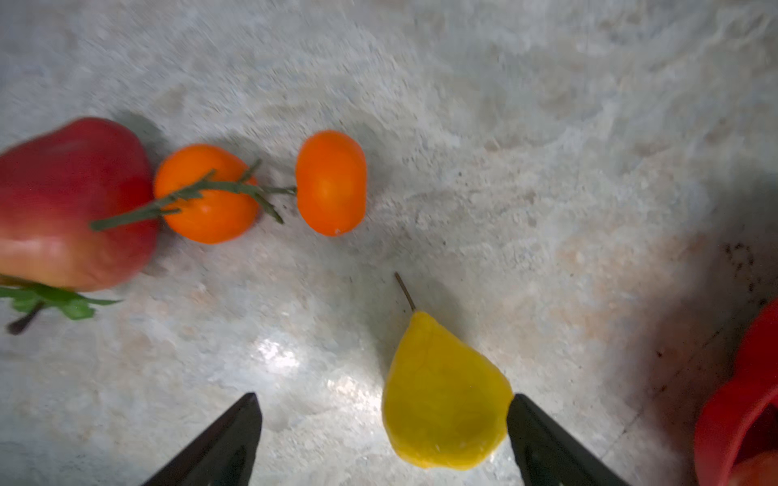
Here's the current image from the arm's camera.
Q1. What is the fingertip distance to the yellow fruit at (442, 395)?
A1. 2.7cm, roughly.

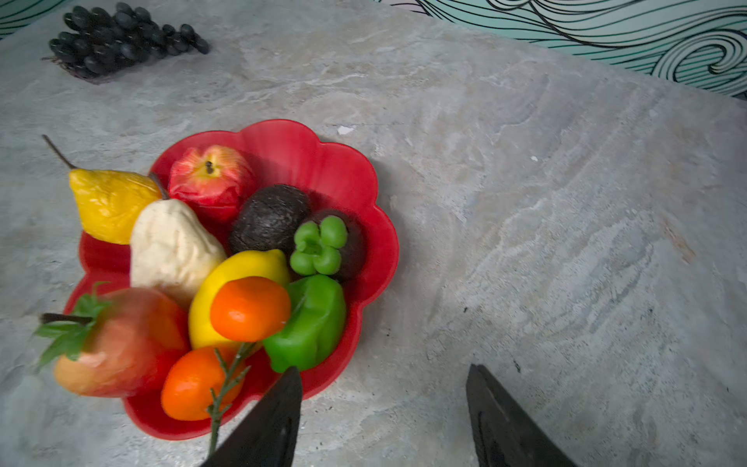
Q2. What is the fingertip distance to the yellow fruit?
A2. 23.2cm, roughly.

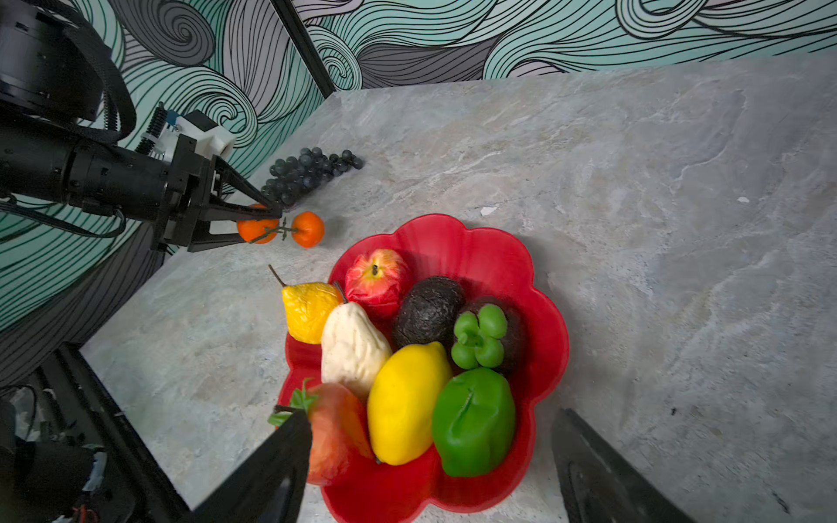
Q3. What is the fingertip distance to the oranges?
A3. 33.1cm, roughly.

